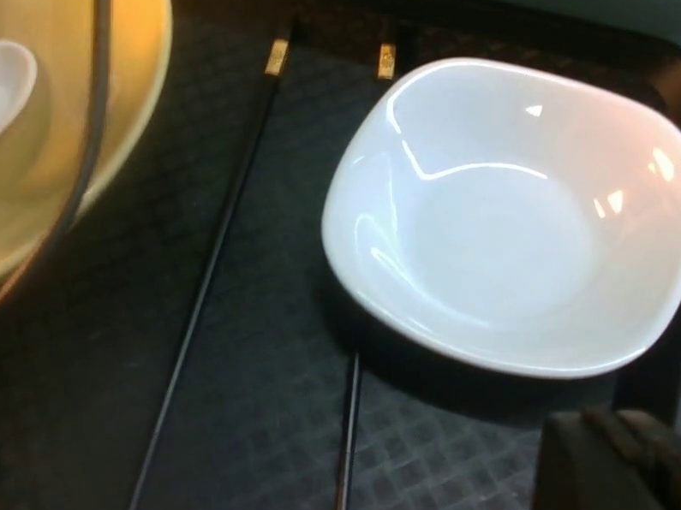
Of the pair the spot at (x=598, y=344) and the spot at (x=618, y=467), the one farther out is the spot at (x=598, y=344).
